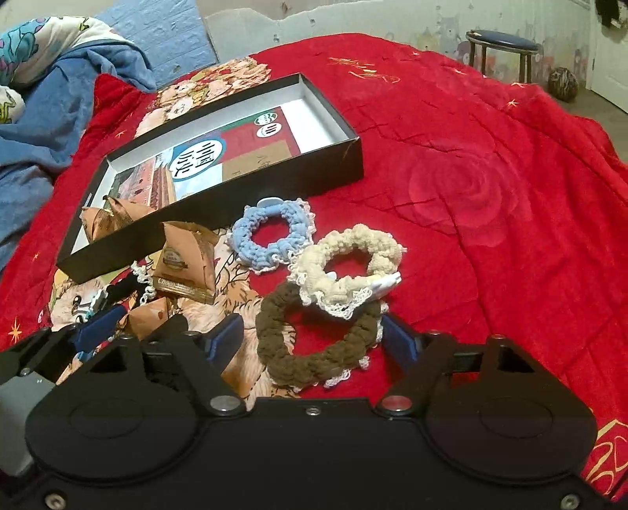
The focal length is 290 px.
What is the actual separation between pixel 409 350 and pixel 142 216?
9.80 inches

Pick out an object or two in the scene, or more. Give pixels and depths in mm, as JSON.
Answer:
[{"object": "blue scrunchie", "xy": [271, 235], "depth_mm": 222}, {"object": "brown scrunchie", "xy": [318, 337], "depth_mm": 165}, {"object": "cream scrunchie", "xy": [349, 267], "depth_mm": 187}]

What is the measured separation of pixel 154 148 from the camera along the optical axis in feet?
1.189

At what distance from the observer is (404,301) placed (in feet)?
0.547

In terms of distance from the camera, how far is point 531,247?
0.527 feet

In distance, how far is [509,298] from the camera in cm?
14.5

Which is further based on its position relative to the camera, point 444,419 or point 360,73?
point 360,73

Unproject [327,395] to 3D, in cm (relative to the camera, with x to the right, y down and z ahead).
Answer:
(0.9, 8.0, 14.3)

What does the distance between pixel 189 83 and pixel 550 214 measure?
2.426 feet

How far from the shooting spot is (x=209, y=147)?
33.3cm

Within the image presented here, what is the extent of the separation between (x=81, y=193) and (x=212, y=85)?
13.68 inches

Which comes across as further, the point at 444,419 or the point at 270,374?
the point at 270,374

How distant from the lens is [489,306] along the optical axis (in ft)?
0.485

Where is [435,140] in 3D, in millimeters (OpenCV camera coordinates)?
(120, -104, 255)

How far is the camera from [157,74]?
0.806m

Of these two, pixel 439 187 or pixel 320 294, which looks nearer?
pixel 320 294

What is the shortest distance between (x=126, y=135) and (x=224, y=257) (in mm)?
477

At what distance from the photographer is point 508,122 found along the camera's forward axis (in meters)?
0.259
